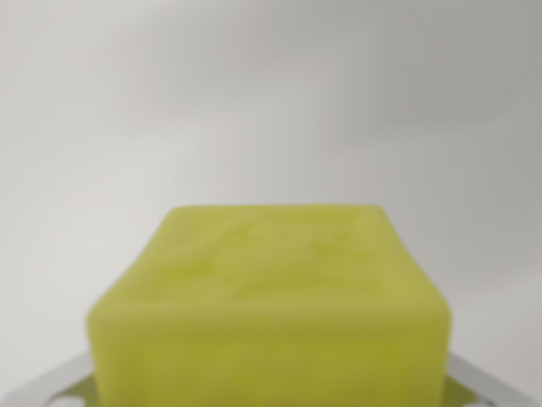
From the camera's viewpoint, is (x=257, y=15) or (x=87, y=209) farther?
(x=87, y=209)

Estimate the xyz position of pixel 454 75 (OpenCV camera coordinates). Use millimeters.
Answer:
(87, -63, 212)

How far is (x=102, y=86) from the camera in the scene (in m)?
0.211

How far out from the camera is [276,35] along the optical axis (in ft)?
0.673

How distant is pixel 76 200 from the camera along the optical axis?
22.8 cm

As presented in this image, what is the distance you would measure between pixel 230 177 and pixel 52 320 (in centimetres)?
13.6

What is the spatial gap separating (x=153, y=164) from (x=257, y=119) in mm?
59

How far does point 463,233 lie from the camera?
0.237 m

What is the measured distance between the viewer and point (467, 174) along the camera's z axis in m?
0.227

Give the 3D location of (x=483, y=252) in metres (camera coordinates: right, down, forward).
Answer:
(0.115, 0.026, 0.240)

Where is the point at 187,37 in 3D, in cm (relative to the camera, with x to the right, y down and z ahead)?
(-4.3, -7.9, 20.5)

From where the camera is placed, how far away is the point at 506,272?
0.801 feet

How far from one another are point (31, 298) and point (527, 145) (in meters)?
0.282

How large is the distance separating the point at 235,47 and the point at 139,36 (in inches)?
1.80

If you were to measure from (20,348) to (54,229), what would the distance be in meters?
0.082

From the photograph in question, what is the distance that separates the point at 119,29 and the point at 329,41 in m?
0.099

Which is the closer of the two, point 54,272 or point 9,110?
point 9,110

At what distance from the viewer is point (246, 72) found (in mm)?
210

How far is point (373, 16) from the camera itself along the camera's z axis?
20.3 cm

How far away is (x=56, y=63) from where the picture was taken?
0.208m

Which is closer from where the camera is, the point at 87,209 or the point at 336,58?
the point at 336,58
